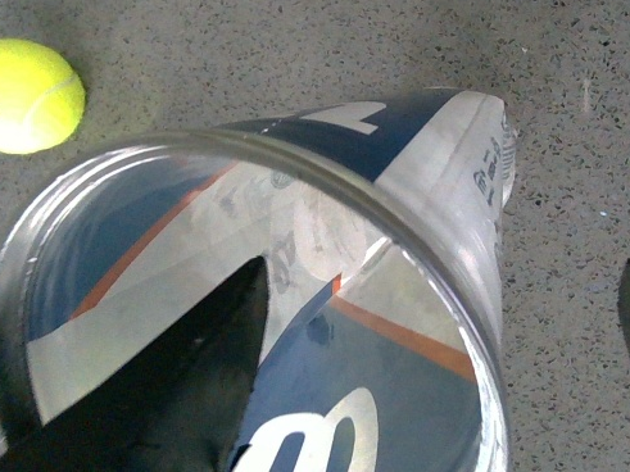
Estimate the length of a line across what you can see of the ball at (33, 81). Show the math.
Actual size ≈ 6.5 cm
Opposite edges: (33, 42), (33, 151)
Size in pixels = 151 − 42 = 109 px
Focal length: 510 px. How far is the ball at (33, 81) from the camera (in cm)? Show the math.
Depth = focal length × actual size / size in pixels = 510 × 6.5 / 109 = 30.4 cm
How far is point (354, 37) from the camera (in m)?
0.278
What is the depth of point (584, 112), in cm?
24.8
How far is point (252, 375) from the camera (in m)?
0.092
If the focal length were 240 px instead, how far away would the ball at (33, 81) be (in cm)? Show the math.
Depth = focal length × actual size / size in pixels = 240 × 6.5 / 109 = 14.3 cm
